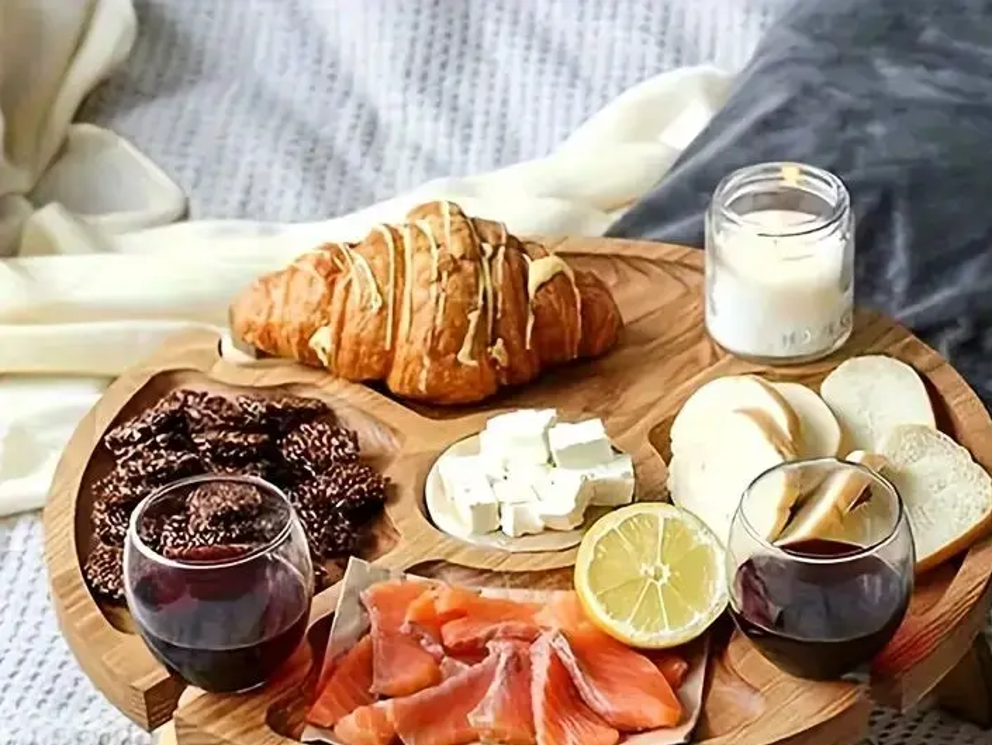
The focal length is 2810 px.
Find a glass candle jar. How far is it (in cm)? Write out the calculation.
Location: (780, 264)
Edges: (778, 362), (781, 164)
Size in the image = sqrt((781 - 778)**2 + (362 - 164)**2) = 198 px
Physical size ~ 8.7 cm
Distance from the camera = focal length * physical size / size in the image = 2810 * 8.7 / 198 = 123.5 cm
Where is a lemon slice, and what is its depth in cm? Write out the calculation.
Location: (650, 575)
Edges: (580, 547), (723, 606)
Size in the image = sqrt((723 - 580)**2 + (606 - 547)**2) = 155 px
Physical size ~ 6.0 cm
Distance from the camera = focal length * physical size / size in the image = 2810 * 6.0 / 155 = 108.8 cm
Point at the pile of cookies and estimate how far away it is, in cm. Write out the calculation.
Location: (234, 451)
Edges: (96, 496), (372, 468)
Size in the image = sqrt((372 - 96)**2 + (496 - 468)**2) = 277 px
Physical size ~ 11.5 cm
Distance from the camera = focal length * physical size / size in the image = 2810 * 11.5 / 277 = 116.7 cm
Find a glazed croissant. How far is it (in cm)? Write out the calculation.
Location: (431, 309)
Edges: (231, 309), (617, 309)
Size in the image = 617 - 231 = 386 px
Physical size ~ 16.7 cm
Distance from the camera = focal length * physical size / size in the image = 2810 * 16.7 / 386 = 121.6 cm
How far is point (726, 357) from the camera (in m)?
1.25
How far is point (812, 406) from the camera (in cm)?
118.4
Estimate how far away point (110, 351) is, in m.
1.39
